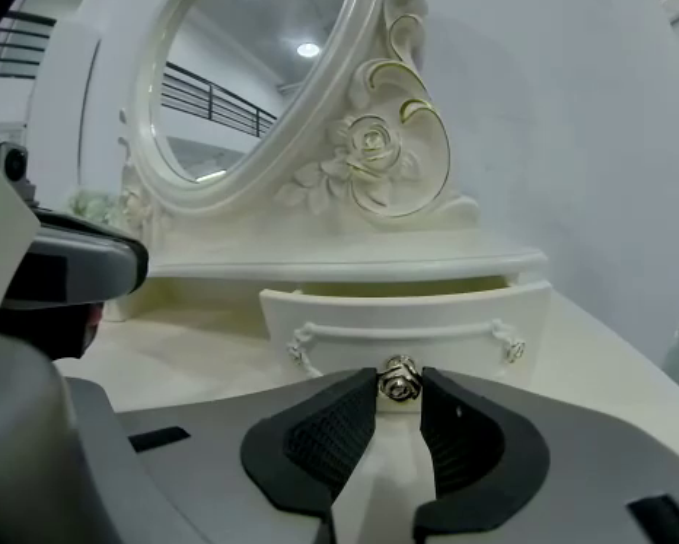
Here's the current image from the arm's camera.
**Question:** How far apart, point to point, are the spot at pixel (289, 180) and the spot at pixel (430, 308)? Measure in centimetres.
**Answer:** approx 23.2 cm

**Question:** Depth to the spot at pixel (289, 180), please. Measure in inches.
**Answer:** Around 10.3 in.

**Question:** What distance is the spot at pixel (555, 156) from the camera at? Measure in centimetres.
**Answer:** Roughly 15.9 cm from the viewpoint.

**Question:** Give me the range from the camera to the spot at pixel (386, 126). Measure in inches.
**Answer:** Roughly 7.7 in.

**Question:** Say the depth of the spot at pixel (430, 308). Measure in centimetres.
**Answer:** About 9.9 cm from the camera.

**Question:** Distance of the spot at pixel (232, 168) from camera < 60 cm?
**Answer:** yes

